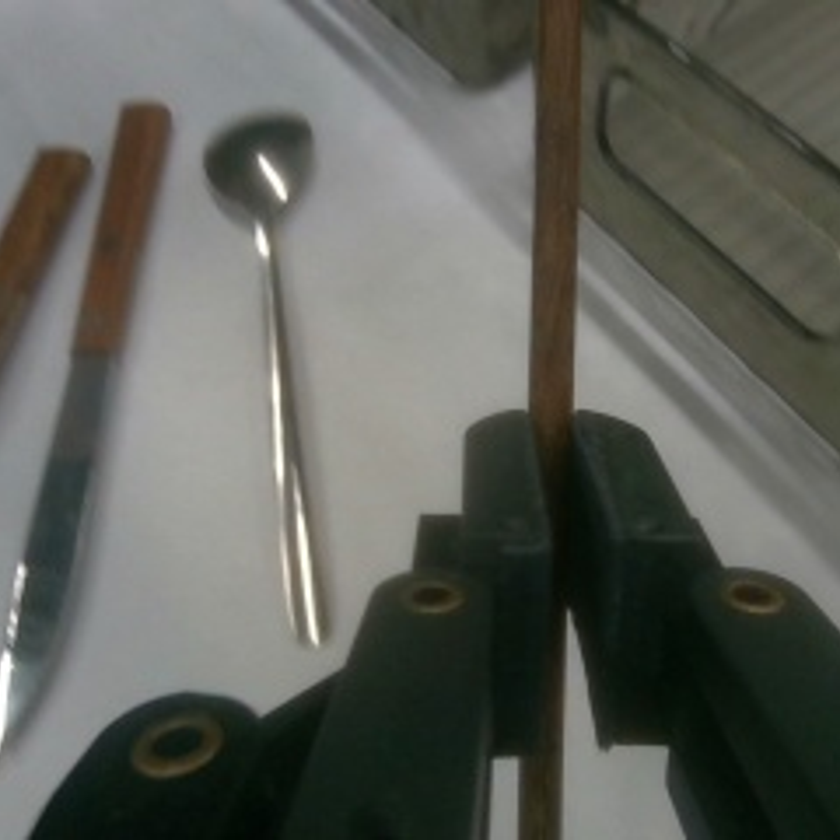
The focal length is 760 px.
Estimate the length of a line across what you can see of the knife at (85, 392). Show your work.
True size ≈ 19.8 cm
Edges: (6, 743), (151, 104)
Apparent size = √((151 − 6)² + (743 − 104)²) = 655 px
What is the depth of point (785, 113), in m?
0.25
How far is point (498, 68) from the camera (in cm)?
25.9
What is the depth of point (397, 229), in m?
0.24
